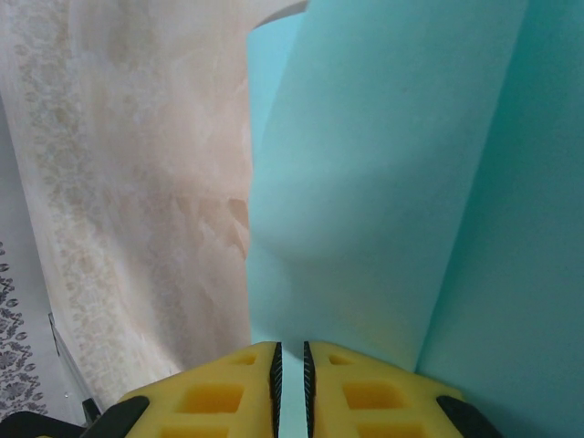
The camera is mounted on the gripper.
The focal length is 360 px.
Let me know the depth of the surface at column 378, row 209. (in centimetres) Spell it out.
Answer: seven centimetres
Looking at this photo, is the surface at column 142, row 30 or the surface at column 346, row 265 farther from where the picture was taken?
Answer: the surface at column 142, row 30
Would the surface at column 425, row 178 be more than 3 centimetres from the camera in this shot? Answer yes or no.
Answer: yes
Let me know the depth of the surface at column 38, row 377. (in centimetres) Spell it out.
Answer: fifty-nine centimetres
